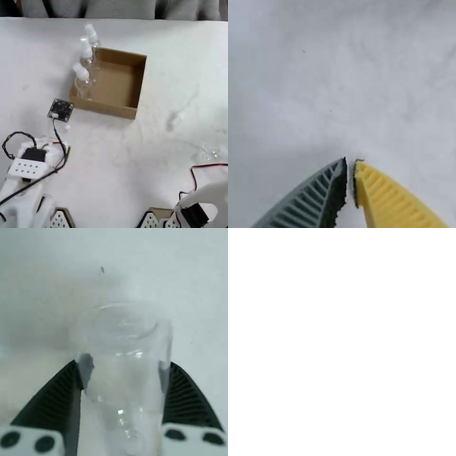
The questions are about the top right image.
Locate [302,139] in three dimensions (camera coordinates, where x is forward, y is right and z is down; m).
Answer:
(0.141, -0.019, 0.013)

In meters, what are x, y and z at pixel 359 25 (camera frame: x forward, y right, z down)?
(0.137, 0.008, -0.042)

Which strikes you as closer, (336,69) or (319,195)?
(319,195)

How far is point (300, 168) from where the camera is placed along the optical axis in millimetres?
141

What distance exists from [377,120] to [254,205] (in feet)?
0.242

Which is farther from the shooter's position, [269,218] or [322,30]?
[322,30]

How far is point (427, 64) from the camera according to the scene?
0.427ft

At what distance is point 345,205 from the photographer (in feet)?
0.443

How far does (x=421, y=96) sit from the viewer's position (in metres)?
0.131

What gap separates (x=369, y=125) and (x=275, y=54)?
5.7cm

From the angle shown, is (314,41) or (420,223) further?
(314,41)

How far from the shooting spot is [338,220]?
0.448 feet

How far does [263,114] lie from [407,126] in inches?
2.78

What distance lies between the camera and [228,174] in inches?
5.84

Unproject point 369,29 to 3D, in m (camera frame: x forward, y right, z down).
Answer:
(0.136, 0.013, -0.040)

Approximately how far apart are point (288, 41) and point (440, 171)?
0.096 m

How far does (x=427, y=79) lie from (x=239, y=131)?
0.095 m

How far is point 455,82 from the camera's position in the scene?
128mm

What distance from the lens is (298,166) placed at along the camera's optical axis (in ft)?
0.464

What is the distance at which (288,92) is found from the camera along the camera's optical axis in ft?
0.468

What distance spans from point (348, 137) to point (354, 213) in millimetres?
37
